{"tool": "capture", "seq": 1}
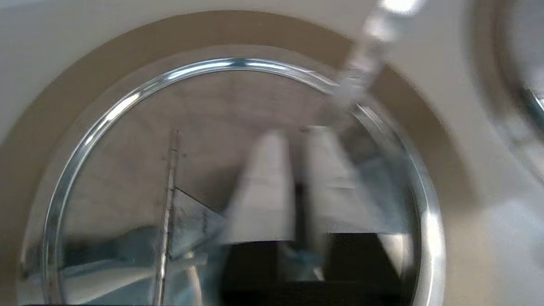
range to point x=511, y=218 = 21.5 cm
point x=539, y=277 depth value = 20.1 cm
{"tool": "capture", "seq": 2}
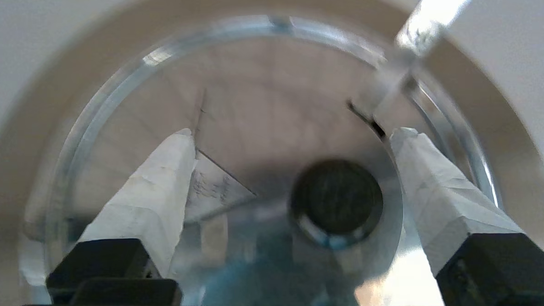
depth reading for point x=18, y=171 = 16.0 cm
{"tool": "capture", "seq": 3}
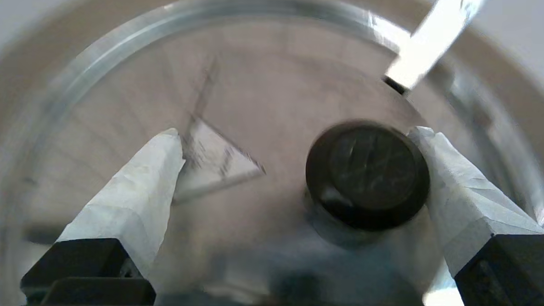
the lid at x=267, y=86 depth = 16.3 cm
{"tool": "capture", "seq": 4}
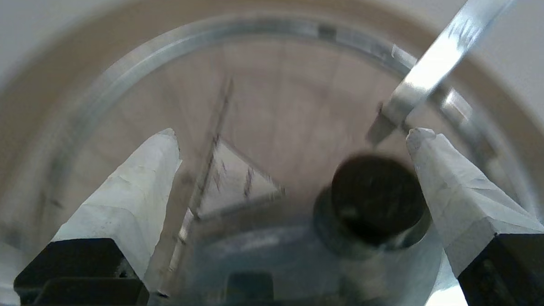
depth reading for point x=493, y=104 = 19.0 cm
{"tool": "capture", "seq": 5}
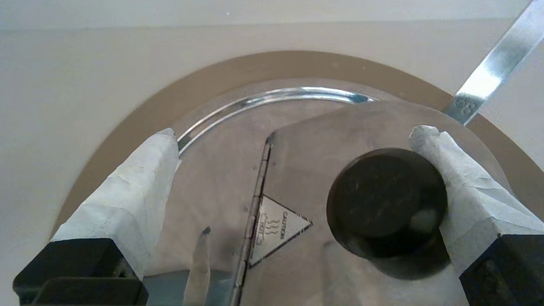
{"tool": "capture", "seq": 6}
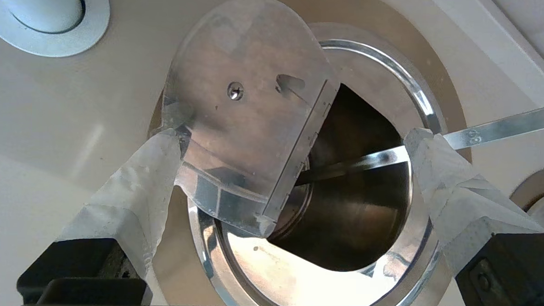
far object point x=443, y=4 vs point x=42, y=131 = point x=443, y=4
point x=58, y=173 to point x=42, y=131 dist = 2.5 cm
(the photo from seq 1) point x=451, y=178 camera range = 22.0 cm
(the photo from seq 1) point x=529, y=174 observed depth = 22.9 cm
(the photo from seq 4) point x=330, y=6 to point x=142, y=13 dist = 12.7 cm
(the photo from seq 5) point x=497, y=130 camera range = 20.9 cm
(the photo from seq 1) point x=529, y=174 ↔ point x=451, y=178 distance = 6.6 cm
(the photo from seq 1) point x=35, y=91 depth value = 20.3 cm
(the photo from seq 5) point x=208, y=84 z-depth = 21.4 cm
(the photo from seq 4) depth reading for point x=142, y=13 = 18.9 cm
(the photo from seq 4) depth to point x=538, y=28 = 23.1 cm
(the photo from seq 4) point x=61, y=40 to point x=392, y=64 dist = 20.3 cm
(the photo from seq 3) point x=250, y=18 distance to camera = 17.7 cm
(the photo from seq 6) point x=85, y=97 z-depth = 16.9 cm
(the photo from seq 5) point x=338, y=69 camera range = 22.9 cm
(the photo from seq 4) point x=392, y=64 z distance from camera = 19.5 cm
